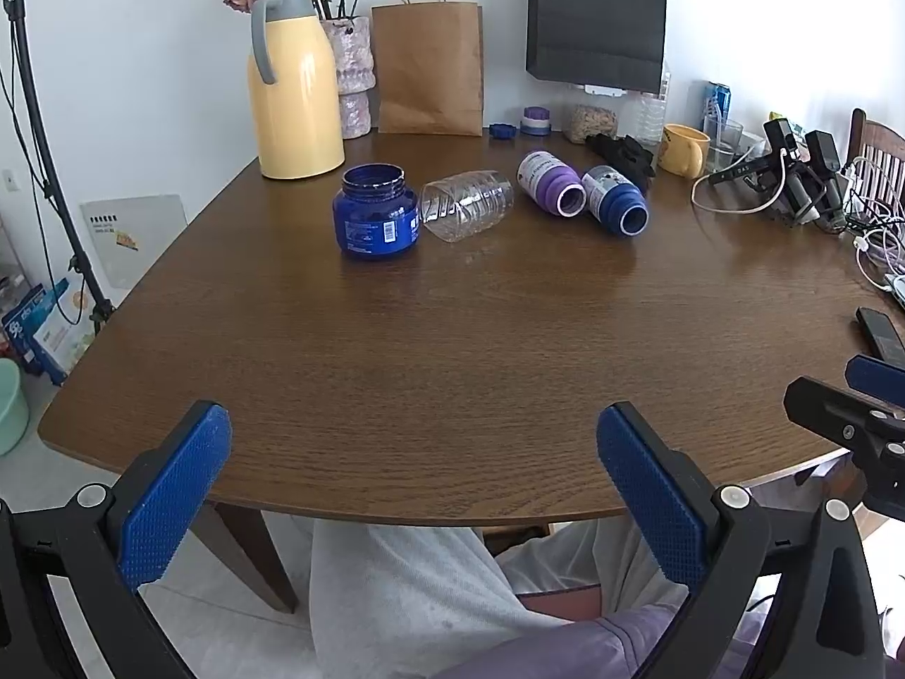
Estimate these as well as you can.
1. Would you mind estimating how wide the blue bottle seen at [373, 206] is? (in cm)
8.2 cm.
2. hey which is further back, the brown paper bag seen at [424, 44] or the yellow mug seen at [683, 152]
The brown paper bag.
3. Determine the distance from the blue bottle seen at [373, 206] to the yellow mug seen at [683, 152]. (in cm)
56.1 cm.
